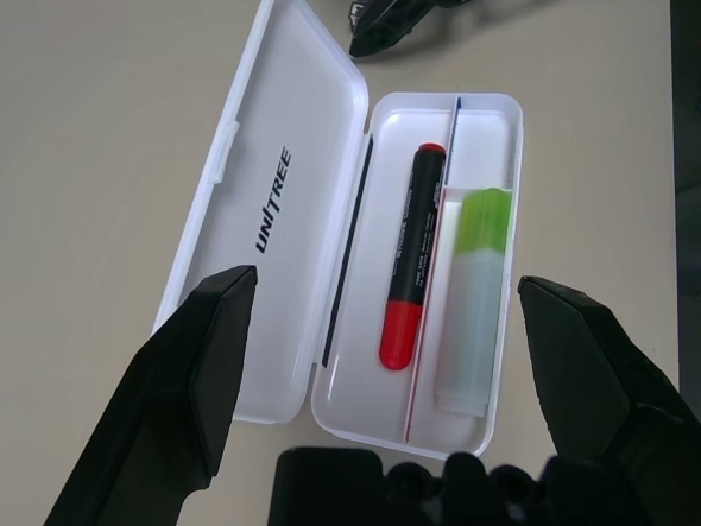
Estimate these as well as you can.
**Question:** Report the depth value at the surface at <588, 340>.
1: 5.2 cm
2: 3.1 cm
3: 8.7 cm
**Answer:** 3: 8.7 cm

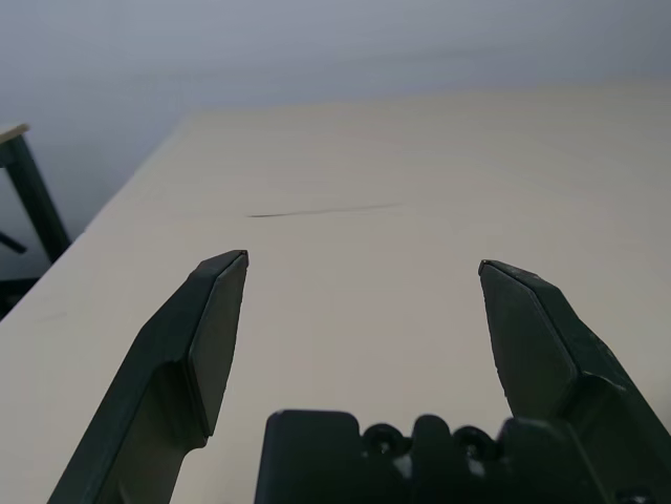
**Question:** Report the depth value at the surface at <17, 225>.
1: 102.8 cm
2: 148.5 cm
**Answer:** 2: 148.5 cm

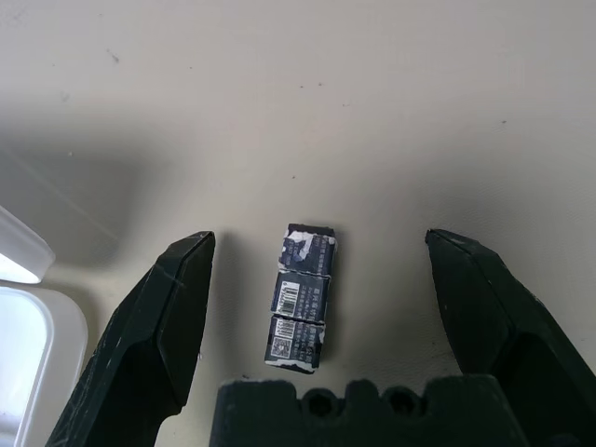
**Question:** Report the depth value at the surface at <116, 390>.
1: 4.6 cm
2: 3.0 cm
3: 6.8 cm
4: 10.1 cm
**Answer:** 3: 6.8 cm

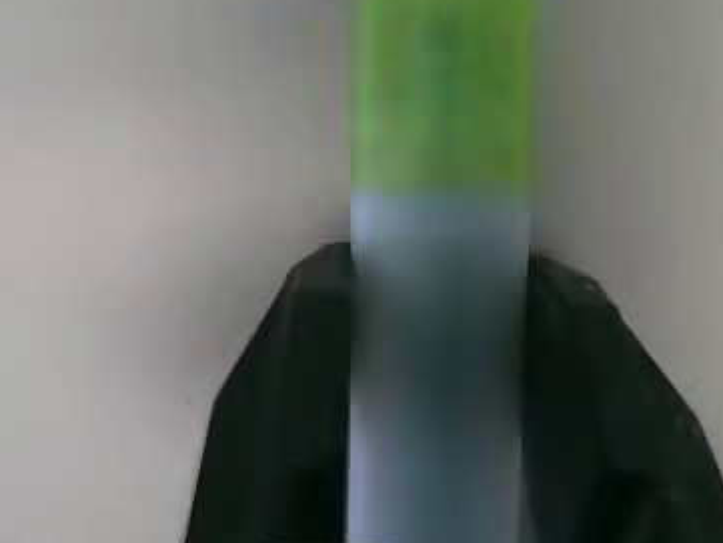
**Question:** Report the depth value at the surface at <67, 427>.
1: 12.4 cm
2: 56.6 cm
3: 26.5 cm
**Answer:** 1: 12.4 cm

